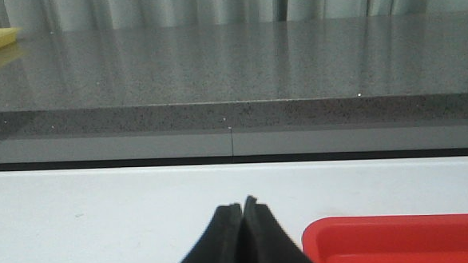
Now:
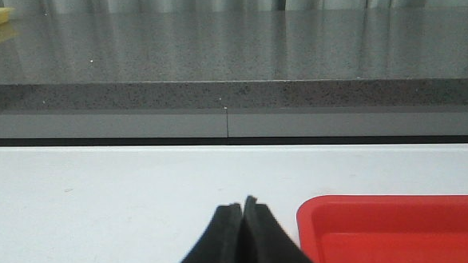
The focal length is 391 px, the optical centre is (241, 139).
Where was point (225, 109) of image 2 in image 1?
[229, 128]
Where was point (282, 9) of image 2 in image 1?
[283, 20]
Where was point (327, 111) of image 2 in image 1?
[329, 128]
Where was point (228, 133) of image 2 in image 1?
[232, 152]
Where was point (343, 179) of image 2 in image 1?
[348, 197]
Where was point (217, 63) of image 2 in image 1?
[220, 82]
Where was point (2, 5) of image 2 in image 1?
[9, 24]
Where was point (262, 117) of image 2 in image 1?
[266, 136]
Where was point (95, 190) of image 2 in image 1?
[105, 214]
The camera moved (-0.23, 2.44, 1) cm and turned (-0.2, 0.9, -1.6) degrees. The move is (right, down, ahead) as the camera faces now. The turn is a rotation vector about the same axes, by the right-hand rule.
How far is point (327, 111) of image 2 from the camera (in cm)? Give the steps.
Same point in image 1: (329, 128)
Lens distortion: small
Corrected for the turn = (329, 128) rotated by (0.2, -0.9, 1.6) degrees = (323, 129)
Shift in y = 129 − 111 = 18 px
Pixels from centre = 129 − 139 = -10 px
Depth = (focal length × move down − pixels from centre × move ahead) / shift = (391 × 2.44 − (-10) × 1) / 18 = (954.04 − (-10)) / 18 = 964.04 / 18 = 53.6 cm
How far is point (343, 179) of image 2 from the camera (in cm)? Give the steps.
Same point in image 1: (348, 197)
Lens distortion: small
Corrected for the turn = (348, 197) rotated by (0.2, -0.9, 1.6) degrees = (340, 198)
Shift in y = 198 − 179 = 19 px
Pixels from centre = 198 − 139 = 59 px
Depth = (focal length × move down − pixels from centre × move ahead) / shift = (391 × 2.44 − 59 × 1) / 19 = (954.04 − 59) / 19 = 895.04 / 19 = 47.1 cm
